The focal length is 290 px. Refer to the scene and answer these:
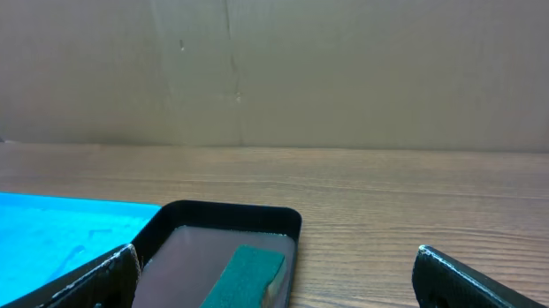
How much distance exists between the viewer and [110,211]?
439mm

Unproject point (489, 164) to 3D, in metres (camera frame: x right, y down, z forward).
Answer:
(0.400, 0.020, 0.529)

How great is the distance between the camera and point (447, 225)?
0.383 meters

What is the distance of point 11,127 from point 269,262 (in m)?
0.868

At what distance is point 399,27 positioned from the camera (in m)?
0.503

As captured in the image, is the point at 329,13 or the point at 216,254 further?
the point at 329,13

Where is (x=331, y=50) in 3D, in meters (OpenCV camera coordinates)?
(0.108, -0.195, 0.539)

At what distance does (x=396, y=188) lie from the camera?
0.473m

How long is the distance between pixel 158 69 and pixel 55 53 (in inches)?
9.88

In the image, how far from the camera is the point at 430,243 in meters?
0.355

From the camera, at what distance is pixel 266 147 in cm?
64.9

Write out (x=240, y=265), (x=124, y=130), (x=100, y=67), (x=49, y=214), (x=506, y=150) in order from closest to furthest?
(x=240, y=265)
(x=49, y=214)
(x=506, y=150)
(x=100, y=67)
(x=124, y=130)

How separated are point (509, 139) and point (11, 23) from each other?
107.2cm

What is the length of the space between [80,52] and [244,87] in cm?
37.5

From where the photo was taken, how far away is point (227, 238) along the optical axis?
0.376 metres

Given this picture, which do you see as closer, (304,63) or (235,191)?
(235,191)

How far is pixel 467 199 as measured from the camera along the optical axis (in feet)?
1.426

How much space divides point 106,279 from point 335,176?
1.527ft

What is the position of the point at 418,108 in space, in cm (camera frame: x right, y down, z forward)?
(28.3, -9.0, 56.1)

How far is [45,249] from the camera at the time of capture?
1.215ft

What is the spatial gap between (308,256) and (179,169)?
0.340 metres

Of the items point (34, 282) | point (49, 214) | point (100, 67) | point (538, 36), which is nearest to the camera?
point (34, 282)

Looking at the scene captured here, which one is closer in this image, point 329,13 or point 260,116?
point 329,13
